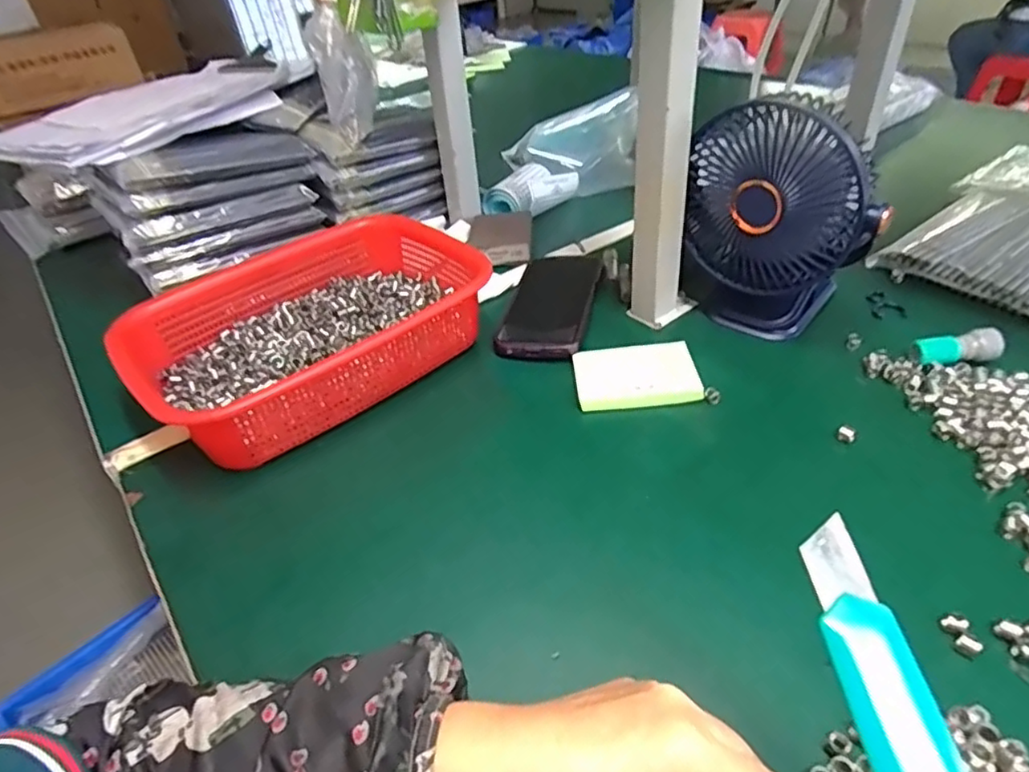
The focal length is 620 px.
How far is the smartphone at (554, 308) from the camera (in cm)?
60.3
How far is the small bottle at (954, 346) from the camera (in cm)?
48.9
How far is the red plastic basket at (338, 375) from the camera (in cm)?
54.7
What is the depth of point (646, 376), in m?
0.495
